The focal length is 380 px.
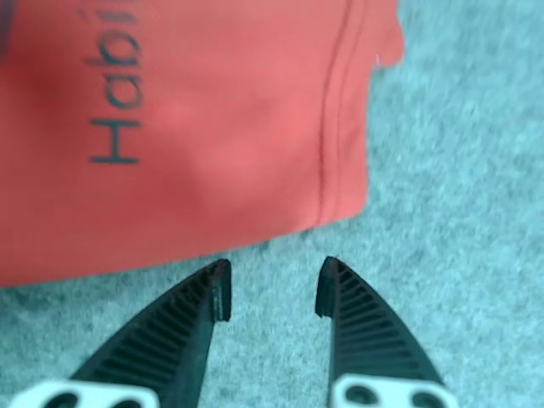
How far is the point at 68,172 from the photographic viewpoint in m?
0.16

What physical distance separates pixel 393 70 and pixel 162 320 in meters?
0.14

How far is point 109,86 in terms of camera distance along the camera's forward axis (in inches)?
6.20

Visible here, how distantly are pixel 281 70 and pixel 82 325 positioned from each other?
0.14m

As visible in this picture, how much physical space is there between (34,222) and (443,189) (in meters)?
0.17

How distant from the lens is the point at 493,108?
0.17m

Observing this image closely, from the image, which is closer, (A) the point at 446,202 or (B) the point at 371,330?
(B) the point at 371,330

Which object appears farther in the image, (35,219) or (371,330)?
(35,219)

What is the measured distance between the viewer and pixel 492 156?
0.17 m

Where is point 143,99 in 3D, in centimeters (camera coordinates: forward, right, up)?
(15.9, -5.0, 4.1)

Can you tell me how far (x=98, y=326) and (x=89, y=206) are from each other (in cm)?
5.2

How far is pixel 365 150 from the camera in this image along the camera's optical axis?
0.17 m

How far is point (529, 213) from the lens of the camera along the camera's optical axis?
0.545ft

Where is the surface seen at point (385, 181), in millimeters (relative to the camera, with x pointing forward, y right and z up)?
(166, 51, 8)

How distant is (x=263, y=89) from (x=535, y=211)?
0.418ft

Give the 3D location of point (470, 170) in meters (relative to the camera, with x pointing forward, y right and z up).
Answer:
(0.166, 0.087, 0.013)

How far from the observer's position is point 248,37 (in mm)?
162

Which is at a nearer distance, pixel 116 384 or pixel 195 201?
pixel 116 384

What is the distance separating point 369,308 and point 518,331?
11.0 centimetres

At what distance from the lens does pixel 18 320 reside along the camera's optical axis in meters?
0.17

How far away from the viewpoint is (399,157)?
0.543 ft
